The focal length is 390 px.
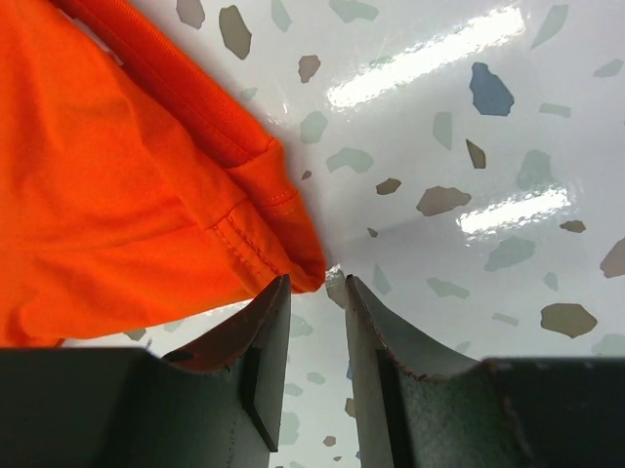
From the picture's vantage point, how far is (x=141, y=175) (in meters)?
0.17

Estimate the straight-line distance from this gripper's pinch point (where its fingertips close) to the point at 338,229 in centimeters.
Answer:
3.3

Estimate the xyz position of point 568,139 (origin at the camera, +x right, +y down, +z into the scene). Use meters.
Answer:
(0.091, -0.037, 0.140)

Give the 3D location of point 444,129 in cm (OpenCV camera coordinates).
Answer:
(4.8, -4.3, 14.9)

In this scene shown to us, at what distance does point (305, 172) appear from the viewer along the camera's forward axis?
0.17m

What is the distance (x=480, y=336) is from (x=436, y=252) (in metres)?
0.04

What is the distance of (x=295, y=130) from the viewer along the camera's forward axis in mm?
163

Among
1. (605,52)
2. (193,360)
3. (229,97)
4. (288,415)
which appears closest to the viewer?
(193,360)

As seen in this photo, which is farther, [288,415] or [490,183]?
[288,415]

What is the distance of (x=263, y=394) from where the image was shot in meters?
0.08

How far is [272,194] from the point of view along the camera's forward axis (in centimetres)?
16.3

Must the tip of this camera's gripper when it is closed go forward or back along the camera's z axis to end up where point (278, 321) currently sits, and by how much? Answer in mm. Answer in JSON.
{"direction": "back", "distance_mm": 42}

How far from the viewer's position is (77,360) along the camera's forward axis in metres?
0.03

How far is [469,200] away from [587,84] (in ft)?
0.18

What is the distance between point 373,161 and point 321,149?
0.073ft

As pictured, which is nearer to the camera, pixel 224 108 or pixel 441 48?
pixel 441 48

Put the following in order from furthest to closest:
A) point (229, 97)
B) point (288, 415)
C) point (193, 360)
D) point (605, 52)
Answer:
point (288, 415)
point (229, 97)
point (605, 52)
point (193, 360)

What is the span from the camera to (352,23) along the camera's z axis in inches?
5.70

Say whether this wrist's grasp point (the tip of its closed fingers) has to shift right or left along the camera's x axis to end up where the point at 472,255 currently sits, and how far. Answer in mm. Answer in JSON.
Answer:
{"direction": "right", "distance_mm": 65}

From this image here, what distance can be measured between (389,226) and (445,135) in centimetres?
4.4

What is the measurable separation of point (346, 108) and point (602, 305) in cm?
13.2

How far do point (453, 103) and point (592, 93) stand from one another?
0.153 ft

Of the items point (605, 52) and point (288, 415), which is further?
point (288, 415)

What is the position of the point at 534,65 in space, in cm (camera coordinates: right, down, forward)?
(7.6, -6.2, 13.5)

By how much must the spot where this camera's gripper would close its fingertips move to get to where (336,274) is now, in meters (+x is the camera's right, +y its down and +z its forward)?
(0.009, -0.002, 0.030)

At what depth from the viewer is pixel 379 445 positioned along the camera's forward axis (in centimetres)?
7.0

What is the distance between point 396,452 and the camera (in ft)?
0.21
